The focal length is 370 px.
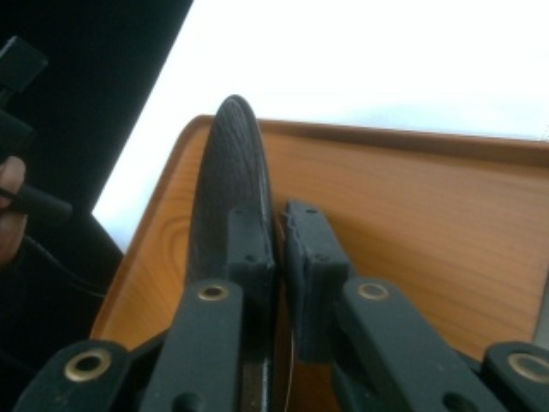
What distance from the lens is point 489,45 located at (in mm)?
188

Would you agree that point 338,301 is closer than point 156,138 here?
Yes

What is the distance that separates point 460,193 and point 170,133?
1.082 ft

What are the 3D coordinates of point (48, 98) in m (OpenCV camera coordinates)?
(-0.718, -0.342, 1.118)

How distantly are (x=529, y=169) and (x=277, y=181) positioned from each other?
0.141 m

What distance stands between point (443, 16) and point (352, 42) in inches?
2.35

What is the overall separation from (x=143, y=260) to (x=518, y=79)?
31.6 cm

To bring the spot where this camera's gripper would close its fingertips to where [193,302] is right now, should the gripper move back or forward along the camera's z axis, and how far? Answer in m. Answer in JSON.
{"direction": "back", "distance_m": 0.045}

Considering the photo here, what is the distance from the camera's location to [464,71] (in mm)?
192

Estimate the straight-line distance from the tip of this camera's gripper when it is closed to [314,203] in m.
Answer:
0.115

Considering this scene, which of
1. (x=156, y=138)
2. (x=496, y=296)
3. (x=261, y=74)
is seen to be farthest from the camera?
(x=156, y=138)

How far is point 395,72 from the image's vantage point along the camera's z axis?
221 mm

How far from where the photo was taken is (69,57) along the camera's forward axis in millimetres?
1102

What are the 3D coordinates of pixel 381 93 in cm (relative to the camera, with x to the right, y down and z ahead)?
(6.2, -6.5, 22.3)

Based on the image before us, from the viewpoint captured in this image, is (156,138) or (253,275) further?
(156,138)

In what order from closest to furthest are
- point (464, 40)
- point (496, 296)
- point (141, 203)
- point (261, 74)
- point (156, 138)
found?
point (496, 296), point (464, 40), point (261, 74), point (141, 203), point (156, 138)

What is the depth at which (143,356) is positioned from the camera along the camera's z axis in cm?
6.3

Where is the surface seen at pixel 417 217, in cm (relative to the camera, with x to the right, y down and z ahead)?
(6.5, 0.5, 17.8)

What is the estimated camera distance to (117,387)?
0.169ft

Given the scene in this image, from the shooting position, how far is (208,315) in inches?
2.55

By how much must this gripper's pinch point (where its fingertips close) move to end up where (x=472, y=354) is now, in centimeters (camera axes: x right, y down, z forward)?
(7.5, 4.6, 3.2)

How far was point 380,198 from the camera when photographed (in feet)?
0.640

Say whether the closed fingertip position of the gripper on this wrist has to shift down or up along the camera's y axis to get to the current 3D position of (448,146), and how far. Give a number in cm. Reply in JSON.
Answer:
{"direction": "up", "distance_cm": 3.5}

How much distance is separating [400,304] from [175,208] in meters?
0.297

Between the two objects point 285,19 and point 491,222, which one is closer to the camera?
point 491,222

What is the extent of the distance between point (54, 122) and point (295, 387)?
4.124ft

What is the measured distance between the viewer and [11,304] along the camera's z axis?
33.4 centimetres
